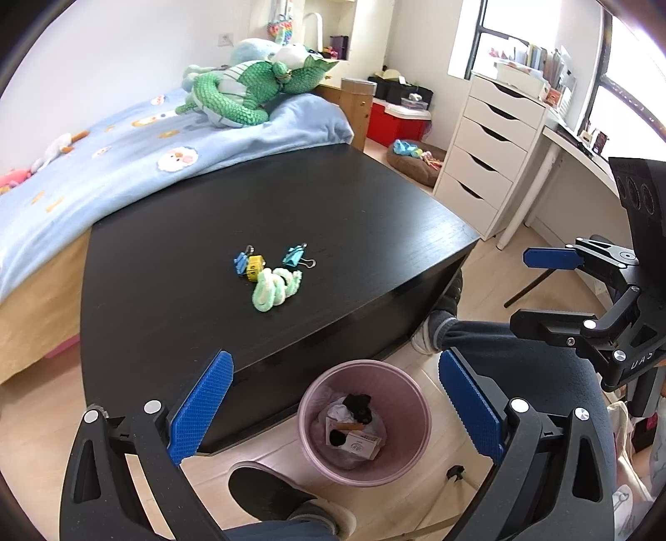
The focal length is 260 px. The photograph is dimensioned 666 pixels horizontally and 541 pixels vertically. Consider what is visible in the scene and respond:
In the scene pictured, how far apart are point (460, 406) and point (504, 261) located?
1.120m

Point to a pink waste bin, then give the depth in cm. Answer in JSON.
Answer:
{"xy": [410, 410], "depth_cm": 40.3}

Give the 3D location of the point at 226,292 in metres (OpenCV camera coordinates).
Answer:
(-0.117, 0.011, 0.256)

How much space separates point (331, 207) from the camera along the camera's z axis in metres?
0.372

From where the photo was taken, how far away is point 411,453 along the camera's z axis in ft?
1.073

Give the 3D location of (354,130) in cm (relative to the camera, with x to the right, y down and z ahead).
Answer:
(4.6, -37.2, 54.9)

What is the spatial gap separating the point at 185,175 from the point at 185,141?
0.140 m

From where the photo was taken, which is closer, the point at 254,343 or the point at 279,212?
the point at 254,343

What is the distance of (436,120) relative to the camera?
1429mm

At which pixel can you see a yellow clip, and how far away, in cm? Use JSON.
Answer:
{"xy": [255, 266], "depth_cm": 26.0}

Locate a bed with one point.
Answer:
(125,158)

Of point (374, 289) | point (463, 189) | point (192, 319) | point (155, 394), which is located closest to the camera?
point (155, 394)

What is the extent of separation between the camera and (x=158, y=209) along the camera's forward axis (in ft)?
1.109

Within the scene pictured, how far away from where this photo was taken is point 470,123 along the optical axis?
80.4 cm

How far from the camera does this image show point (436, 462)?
0.462 metres

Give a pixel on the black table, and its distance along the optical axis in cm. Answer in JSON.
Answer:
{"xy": [354, 208], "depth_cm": 37.4}

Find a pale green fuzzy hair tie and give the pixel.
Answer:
[273,289]

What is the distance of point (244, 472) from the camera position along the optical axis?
1.272ft

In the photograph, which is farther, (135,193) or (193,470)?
(193,470)

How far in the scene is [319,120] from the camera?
51.4cm

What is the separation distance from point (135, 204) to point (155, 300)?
25.3 cm

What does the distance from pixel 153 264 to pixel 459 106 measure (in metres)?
1.832
